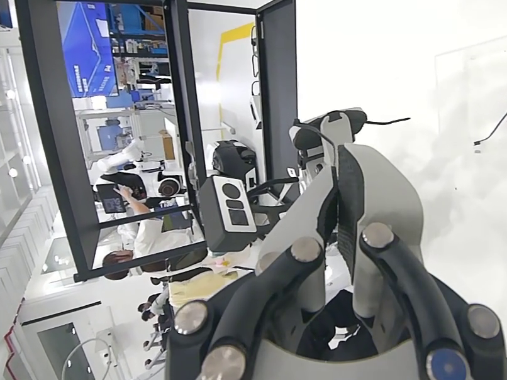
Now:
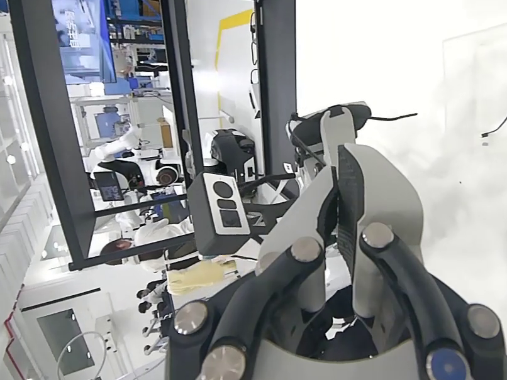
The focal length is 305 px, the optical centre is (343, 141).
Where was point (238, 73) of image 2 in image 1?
[239, 85]
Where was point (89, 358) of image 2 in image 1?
[89, 373]
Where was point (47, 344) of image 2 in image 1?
[47, 358]
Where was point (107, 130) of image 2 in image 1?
[110, 142]
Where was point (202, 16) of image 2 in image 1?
[204, 30]
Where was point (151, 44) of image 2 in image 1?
[153, 57]
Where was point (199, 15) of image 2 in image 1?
[200, 29]
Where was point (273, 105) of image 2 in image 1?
[275, 116]
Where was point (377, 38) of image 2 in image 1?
[374, 51]
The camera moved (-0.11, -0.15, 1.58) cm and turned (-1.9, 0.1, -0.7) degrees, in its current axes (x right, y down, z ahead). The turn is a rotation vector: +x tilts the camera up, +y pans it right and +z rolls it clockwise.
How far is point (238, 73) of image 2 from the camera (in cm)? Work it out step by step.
Same point in image 1: (239, 85)
Lens distortion: small
Corrected for the turn = (239, 85) rotated by (1.9, -0.1, 0.7) degrees = (238, 73)
Disparity in x = 238 − 238 = 0 px, too small to triangulate
Estimated depth ≈ 293.8 cm
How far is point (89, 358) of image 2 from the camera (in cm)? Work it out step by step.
Same point in image 1: (89, 373)
Lens distortion: too large to triangulate
Estimated depth ≈ 365.1 cm
